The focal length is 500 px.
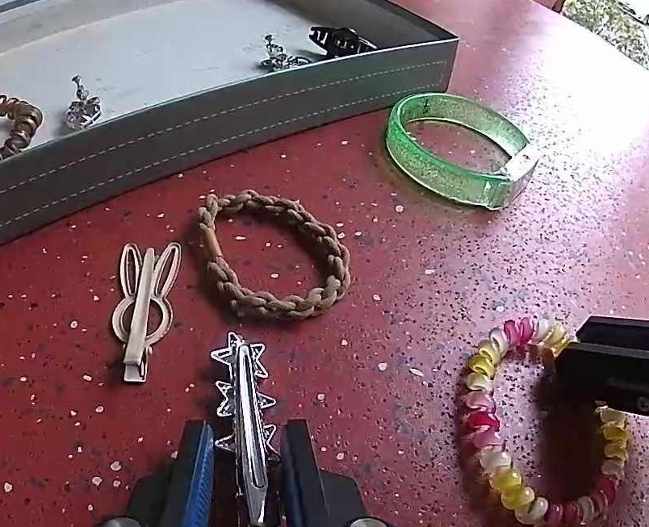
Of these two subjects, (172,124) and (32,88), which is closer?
(172,124)

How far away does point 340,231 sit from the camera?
0.186 m

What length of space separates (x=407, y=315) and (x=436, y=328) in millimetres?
11

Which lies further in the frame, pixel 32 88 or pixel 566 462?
pixel 32 88

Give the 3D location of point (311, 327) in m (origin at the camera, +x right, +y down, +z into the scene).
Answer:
(-0.004, 0.020, 0.156)

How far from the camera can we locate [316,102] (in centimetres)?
21.7

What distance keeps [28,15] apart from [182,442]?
31.8 centimetres

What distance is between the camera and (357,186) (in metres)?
0.205

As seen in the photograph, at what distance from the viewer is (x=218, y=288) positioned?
155mm

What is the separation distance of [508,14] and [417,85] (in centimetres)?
25.8

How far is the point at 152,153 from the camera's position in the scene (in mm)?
181

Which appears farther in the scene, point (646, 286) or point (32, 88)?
point (32, 88)

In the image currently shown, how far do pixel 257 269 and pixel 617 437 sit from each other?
0.137m

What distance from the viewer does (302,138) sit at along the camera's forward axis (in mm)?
224

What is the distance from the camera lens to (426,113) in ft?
0.809

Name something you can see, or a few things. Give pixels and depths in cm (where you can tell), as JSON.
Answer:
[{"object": "green glitter bangle", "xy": [461, 152]}, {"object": "beige bunny clip", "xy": [146, 313], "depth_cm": 14.6}, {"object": "bronze coil hair tie", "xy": [1, 129]}, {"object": "grey tray", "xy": [108, 165], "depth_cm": 17.0}, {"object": "black clip", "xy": [344, 40], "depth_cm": 26.1}, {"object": "braided brown band", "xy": [275, 265]}]

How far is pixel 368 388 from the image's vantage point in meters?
0.144

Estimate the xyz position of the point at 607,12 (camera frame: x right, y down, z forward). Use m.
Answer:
(2.915, -2.529, 3.956)
